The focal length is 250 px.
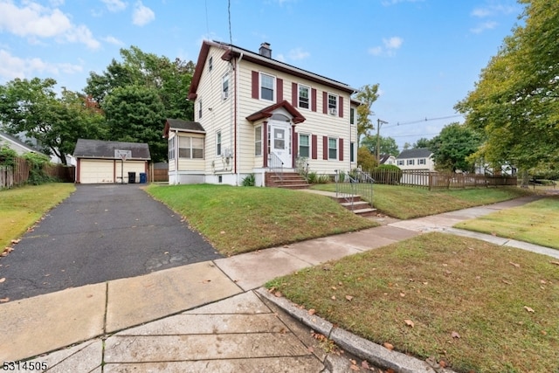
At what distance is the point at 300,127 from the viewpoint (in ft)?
47.9

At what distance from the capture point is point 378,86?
3130 cm

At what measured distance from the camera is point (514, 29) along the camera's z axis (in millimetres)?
17266

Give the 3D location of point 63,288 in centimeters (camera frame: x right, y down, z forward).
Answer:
(-286, 135, 334)

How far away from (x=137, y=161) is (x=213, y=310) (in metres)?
26.5

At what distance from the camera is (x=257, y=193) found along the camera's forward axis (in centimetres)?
862

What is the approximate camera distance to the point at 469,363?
204 cm

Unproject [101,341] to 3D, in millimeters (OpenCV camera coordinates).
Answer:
(-1646, 1439, 2336)

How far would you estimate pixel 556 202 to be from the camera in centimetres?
1300

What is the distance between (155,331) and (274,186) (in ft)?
31.0

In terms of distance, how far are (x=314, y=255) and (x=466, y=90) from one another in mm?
27955

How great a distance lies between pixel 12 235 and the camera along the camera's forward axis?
527 cm

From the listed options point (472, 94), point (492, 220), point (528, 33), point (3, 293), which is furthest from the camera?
point (472, 94)

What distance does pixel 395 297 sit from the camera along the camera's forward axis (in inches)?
119

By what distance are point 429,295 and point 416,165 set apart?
64.1 meters

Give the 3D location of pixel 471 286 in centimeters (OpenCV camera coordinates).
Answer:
(252, 132, 332)

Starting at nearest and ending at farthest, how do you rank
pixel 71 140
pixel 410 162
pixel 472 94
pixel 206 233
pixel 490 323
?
1. pixel 490 323
2. pixel 206 233
3. pixel 472 94
4. pixel 71 140
5. pixel 410 162

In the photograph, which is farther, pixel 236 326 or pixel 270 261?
pixel 270 261

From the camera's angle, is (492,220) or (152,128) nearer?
(492,220)

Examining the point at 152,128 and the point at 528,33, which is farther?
the point at 152,128

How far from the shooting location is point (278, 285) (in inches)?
134

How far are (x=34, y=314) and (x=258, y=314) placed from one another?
7.94 feet

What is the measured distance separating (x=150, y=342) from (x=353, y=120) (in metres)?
18.6
